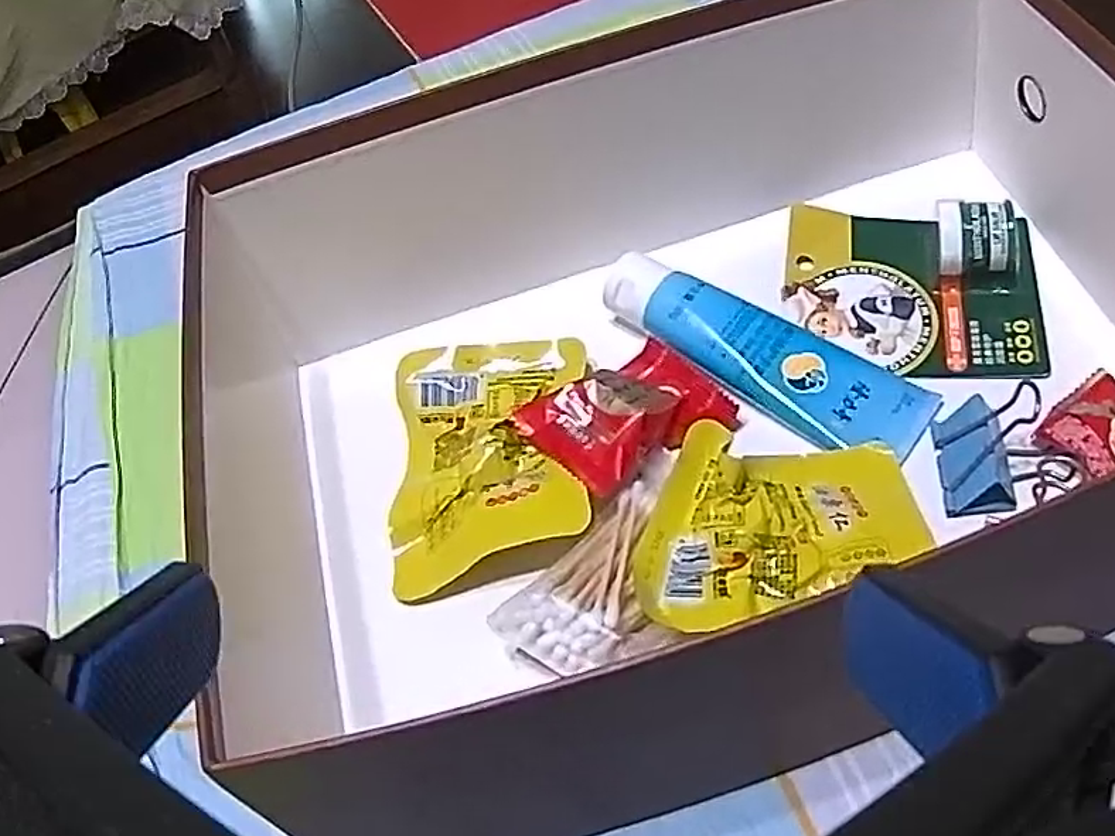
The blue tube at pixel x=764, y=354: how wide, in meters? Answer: 0.037 meters
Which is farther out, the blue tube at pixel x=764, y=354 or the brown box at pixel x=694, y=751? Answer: the blue tube
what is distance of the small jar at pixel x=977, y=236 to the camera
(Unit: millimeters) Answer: 409 millimeters
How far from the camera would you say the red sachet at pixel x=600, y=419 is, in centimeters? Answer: 38.3 centimeters
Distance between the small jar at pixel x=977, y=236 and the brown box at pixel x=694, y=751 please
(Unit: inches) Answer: 9.8 inches
